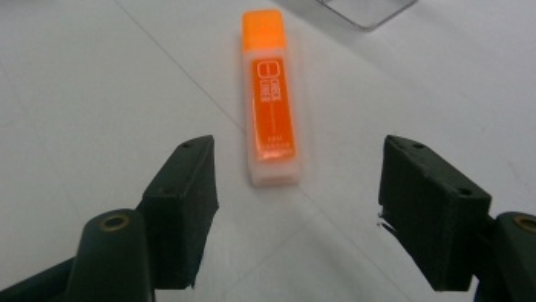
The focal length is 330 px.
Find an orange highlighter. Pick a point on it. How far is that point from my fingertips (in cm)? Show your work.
Where the fingertips would meet: at (295, 161), depth ≈ 11.2 cm
Orange highlighter: at (273, 154), depth ≈ 15.9 cm
Forward = object depth − fingertip depth = 15.9 − 11.2 = 4.7 cm
Right of the fingertips ≈ -0.7 cm
Down from the fingertips ≈ -0.1 cm
Distance = √(forward² + right² + down²) = √(4.7² + (-0.7)² + (-0.1)²) = 4.8 cm
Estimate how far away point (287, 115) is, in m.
0.17
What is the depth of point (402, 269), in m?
0.14
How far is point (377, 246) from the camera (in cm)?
14.8
